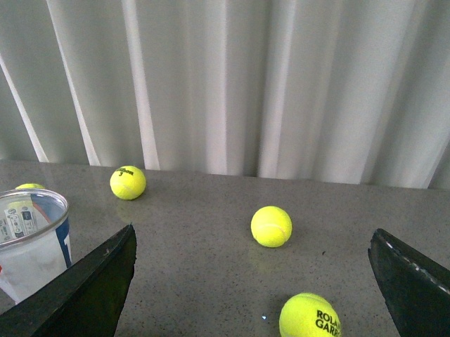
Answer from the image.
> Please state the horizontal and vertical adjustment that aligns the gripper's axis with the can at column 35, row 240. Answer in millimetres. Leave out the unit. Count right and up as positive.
(-160, -88)
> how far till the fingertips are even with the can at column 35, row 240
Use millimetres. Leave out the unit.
88
